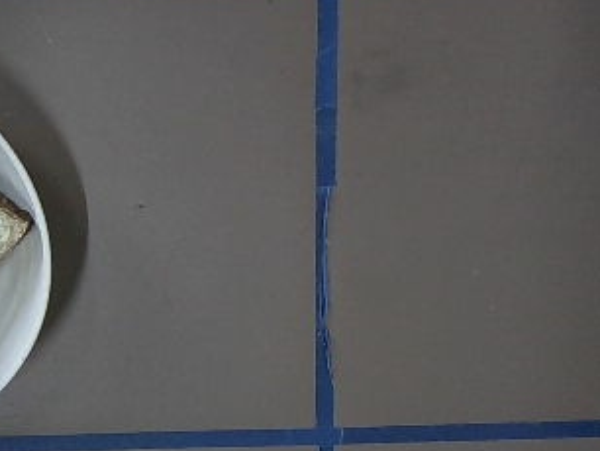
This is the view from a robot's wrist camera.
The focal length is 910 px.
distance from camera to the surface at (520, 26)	44 cm
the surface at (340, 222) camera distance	46 cm
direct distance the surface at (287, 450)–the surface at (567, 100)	23 cm
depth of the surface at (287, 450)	49 cm
